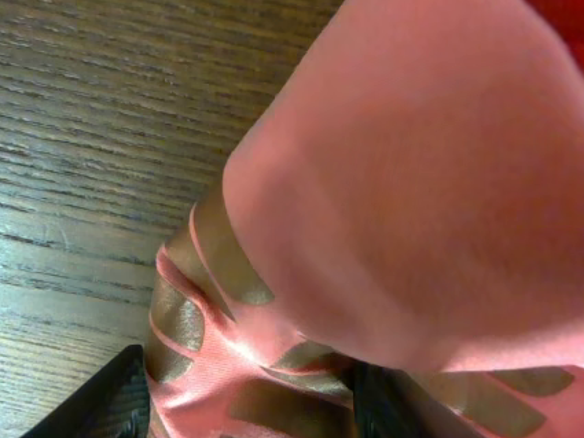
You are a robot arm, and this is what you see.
viewer distance to the surface at (323, 69) (centimetres): 7
the surface at (370, 85) depth (centimetres): 7
depth at the surface at (17, 372) (centimetres): 11
the surface at (254, 234) to the surface at (433, 28) dist (centimetres): 4
measured depth of the surface at (22, 109) (centimetres): 8
